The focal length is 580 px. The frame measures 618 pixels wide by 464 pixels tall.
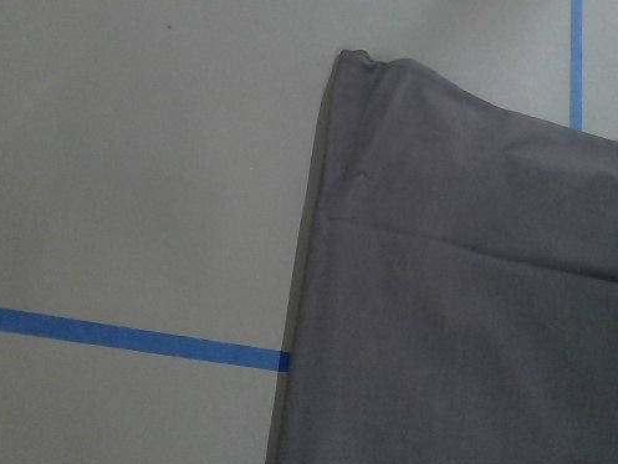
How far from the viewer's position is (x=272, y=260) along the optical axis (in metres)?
0.31

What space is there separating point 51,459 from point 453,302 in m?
0.21

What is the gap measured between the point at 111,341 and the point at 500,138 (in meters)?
0.26

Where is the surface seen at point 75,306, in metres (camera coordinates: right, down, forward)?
(-0.108, 0.035, 0.277)

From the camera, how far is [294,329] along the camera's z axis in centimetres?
30.2

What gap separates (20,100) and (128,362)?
139 millimetres

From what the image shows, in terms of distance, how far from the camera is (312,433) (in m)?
0.29

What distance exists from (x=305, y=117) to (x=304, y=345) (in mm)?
127

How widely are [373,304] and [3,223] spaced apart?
0.19 m

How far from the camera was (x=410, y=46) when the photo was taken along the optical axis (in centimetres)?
36.1

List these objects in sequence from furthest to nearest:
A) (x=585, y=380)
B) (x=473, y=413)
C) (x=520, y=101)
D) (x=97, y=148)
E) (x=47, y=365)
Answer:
1. (x=520, y=101)
2. (x=585, y=380)
3. (x=473, y=413)
4. (x=97, y=148)
5. (x=47, y=365)

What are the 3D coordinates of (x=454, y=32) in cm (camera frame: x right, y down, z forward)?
(9.6, -13.1, 37.2)

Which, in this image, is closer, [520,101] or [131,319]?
[131,319]

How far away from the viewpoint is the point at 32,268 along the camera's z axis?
0.28 m

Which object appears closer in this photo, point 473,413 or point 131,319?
point 131,319

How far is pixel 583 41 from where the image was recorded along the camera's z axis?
40.2 cm

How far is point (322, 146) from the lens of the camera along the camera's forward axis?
330mm

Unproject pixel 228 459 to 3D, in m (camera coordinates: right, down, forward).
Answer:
(-0.038, 0.107, 0.279)

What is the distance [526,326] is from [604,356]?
0.187 ft

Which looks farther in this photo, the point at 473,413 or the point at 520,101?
the point at 520,101

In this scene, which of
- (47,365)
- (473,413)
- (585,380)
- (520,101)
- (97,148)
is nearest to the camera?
(47,365)

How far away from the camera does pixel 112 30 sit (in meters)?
0.31

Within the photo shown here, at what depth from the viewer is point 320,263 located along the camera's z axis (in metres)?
0.31
